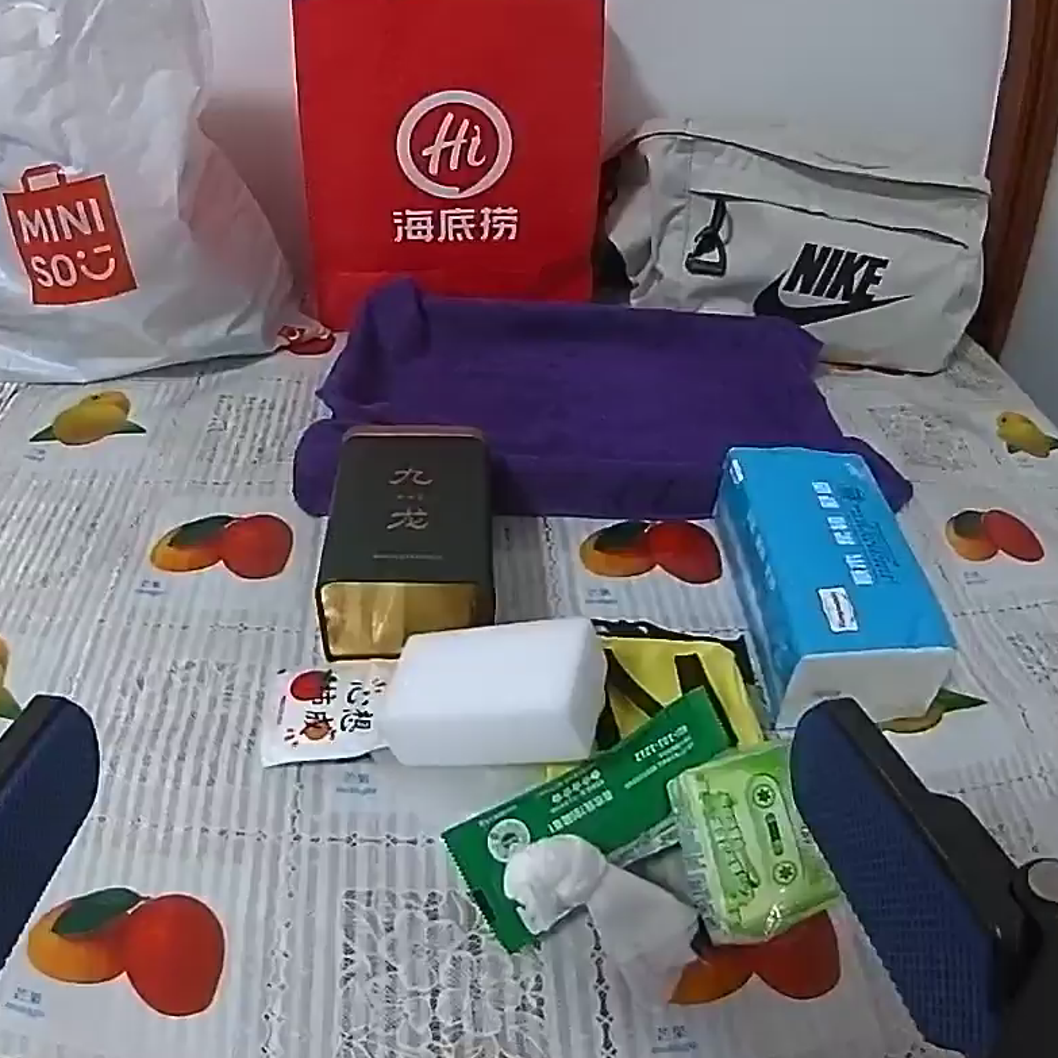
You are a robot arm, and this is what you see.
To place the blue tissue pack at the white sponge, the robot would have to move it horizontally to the left in the image.
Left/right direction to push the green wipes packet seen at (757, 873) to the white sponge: left.
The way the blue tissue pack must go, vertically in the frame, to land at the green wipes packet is down.
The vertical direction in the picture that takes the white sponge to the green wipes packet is down.
